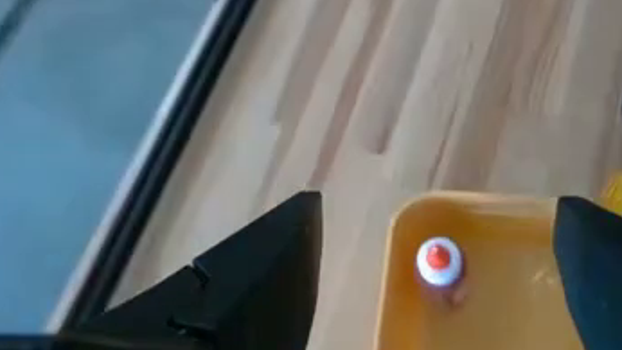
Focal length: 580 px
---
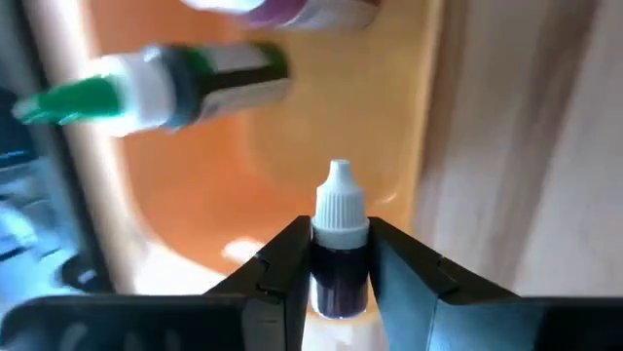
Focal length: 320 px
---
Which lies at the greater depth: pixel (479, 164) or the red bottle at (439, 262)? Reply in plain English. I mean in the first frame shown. Depth comparison of pixel (479, 164) and the red bottle at (439, 262): the farther is pixel (479, 164).
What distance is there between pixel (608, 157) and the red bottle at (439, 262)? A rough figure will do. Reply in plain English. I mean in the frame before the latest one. Pixel (608, 157) and the red bottle at (439, 262) are 197 mm apart.
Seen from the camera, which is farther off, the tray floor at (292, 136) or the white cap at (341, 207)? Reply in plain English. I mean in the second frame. Between the tray floor at (292, 136) and the white cap at (341, 207), the one lying at greater depth is the tray floor.
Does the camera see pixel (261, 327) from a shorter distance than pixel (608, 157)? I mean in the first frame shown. yes
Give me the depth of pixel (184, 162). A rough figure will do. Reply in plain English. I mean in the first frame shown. The camera sees pixel (184, 162) at a depth of 553 mm.
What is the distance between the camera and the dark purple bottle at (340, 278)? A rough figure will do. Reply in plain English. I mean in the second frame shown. The camera sees the dark purple bottle at (340, 278) at a depth of 93 mm.
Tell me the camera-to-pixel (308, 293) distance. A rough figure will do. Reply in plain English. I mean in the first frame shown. Relative to the camera, pixel (308, 293) sits at a depth of 96 mm.
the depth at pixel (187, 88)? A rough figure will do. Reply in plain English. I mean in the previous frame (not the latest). The camera is separated from pixel (187, 88) by 561 mm.
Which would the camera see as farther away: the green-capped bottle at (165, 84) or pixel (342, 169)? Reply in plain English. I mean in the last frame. Between the green-capped bottle at (165, 84) and pixel (342, 169), the greater distance from the camera belongs to the green-capped bottle at (165, 84).
